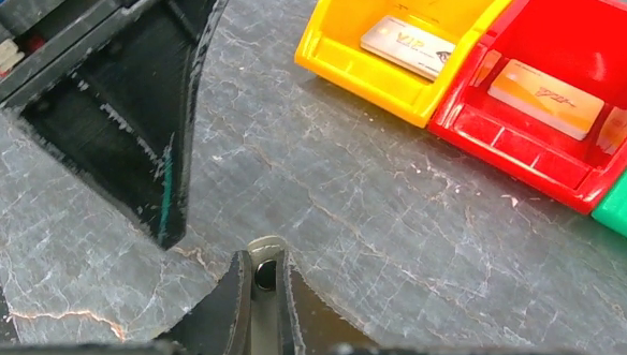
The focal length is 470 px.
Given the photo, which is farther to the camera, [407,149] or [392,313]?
[407,149]

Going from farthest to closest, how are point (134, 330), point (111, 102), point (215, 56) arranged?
point (215, 56), point (134, 330), point (111, 102)

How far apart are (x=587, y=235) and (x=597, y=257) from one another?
18 millimetres

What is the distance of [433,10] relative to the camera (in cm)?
47.4

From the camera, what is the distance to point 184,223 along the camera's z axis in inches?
7.19

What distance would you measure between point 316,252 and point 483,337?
0.367 ft

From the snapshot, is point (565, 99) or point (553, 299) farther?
point (565, 99)

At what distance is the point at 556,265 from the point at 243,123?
24.5cm

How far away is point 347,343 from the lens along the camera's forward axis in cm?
7.6

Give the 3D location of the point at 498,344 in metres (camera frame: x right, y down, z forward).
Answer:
(0.109, 0.099, 0.279)

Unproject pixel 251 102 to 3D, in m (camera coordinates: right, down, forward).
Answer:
(-0.052, -0.061, 0.383)

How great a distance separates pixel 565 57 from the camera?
0.432 metres

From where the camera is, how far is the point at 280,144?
357 mm

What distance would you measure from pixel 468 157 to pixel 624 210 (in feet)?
0.354

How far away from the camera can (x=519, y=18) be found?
1.266 ft

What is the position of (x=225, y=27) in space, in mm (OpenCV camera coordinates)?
(-84, -143, 444)

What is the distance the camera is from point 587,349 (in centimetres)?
28.6

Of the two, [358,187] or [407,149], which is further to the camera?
[407,149]

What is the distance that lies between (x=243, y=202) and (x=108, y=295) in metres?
0.106

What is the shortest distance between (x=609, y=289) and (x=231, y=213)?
0.254 m

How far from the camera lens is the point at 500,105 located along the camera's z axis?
416mm

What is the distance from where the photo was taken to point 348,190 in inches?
13.29

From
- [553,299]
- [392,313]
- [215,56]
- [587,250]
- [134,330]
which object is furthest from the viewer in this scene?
[215,56]
